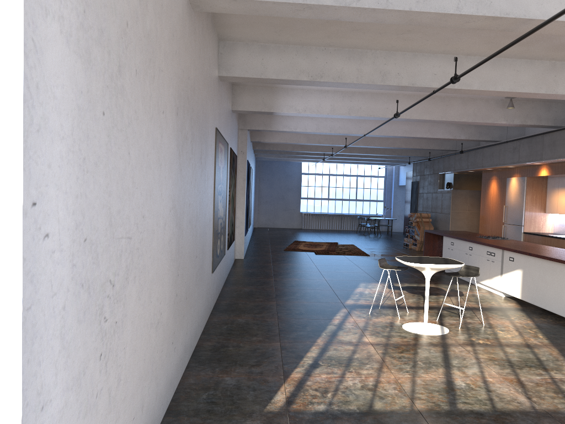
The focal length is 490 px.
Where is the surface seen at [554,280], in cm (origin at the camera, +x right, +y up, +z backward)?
(386, -89, -749)

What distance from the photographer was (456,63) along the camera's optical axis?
6271 millimetres

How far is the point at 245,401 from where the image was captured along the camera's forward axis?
13.6ft

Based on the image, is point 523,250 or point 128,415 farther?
point 523,250

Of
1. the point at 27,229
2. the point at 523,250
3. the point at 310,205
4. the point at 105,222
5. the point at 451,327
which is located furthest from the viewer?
the point at 310,205

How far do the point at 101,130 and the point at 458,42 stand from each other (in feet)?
19.4

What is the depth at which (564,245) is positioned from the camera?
10721 mm

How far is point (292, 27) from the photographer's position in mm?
6454

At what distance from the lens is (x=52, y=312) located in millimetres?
1722

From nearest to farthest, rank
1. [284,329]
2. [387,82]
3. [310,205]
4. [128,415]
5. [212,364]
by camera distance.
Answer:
[128,415]
[212,364]
[284,329]
[387,82]
[310,205]

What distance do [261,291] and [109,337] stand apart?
6.51m

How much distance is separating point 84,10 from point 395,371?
427 centimetres

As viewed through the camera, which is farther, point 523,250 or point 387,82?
point 523,250

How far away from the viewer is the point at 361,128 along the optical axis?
1317 centimetres

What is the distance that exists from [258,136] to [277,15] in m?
11.2

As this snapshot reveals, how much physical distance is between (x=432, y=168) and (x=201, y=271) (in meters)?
13.6

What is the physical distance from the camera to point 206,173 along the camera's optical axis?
6.05 m

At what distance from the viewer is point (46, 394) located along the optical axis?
1.69 metres

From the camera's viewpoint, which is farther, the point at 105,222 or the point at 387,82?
the point at 387,82

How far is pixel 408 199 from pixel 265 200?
748cm

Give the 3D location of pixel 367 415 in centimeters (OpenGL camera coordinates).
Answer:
(52, -156, -396)

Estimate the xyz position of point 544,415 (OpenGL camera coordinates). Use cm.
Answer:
(201, -161, -408)

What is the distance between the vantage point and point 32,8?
1.51 metres
